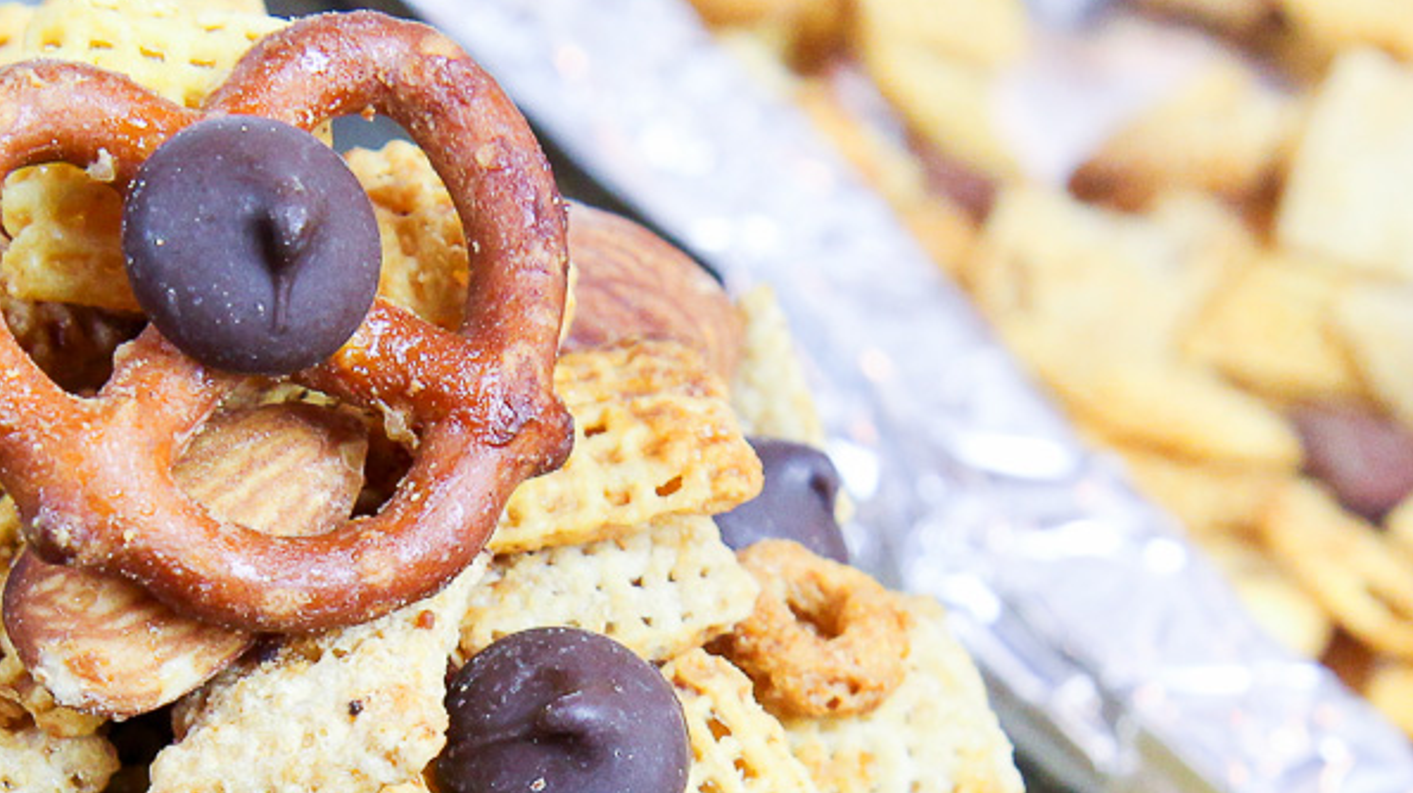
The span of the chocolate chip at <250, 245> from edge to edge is 17 mm.
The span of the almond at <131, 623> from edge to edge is 12 mm.
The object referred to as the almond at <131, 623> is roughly 27 mm long.
